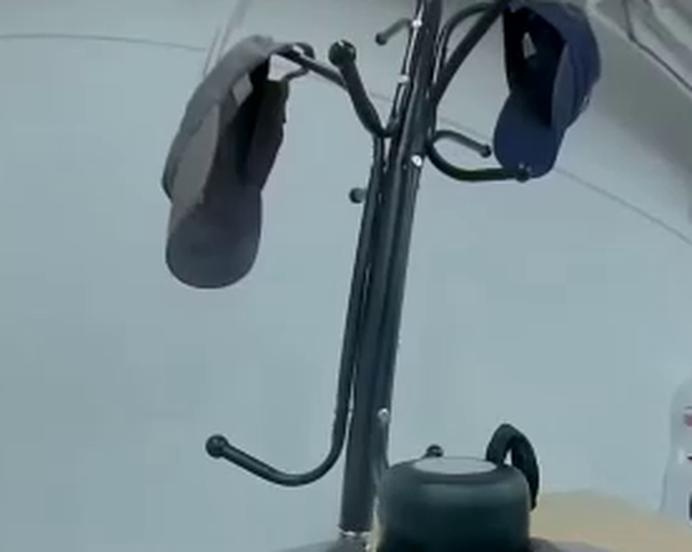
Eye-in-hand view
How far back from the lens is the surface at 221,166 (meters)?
0.47

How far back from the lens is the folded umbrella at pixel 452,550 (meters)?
0.08

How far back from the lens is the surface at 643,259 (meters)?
1.85

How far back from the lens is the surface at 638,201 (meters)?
1.94

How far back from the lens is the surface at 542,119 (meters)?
0.46

